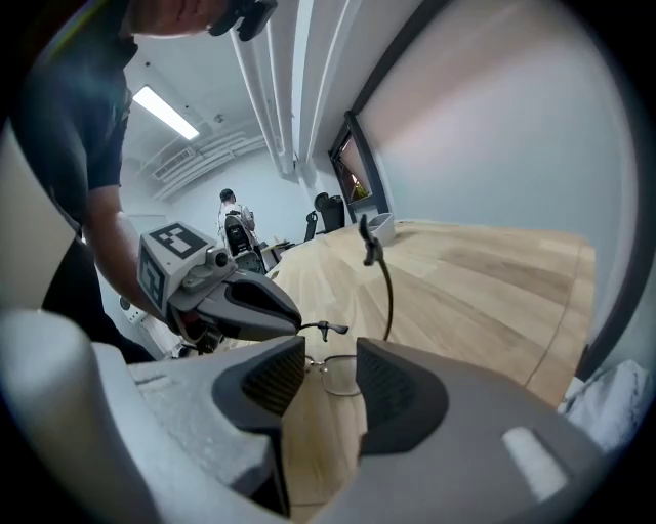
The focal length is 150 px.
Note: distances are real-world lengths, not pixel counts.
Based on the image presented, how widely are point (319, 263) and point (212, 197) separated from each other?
3.52 meters

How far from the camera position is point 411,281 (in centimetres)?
26.3

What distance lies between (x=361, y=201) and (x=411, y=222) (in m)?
1.30

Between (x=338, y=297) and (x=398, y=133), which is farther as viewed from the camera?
(x=398, y=133)

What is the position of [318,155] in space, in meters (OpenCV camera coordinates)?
(-0.181, -1.605, 2.026)

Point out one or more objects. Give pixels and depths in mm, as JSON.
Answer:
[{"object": "lens", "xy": [338, 375], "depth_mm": 151}]

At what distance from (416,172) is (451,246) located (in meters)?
0.92

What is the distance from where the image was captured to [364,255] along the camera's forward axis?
0.48 metres

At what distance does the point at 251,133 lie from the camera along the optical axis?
2.23 metres

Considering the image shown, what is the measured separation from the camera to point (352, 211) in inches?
92.60

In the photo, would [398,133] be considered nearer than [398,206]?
Yes

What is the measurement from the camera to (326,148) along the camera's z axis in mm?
1896

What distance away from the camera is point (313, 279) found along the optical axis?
0.45 m

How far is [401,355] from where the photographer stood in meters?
0.07

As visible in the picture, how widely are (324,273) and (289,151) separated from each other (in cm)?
237.8

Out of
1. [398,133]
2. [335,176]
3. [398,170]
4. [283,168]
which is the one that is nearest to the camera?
[398,133]

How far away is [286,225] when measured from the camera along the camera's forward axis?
3138 millimetres

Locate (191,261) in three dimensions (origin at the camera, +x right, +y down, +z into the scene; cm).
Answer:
(-14.6, -0.1, 12.9)
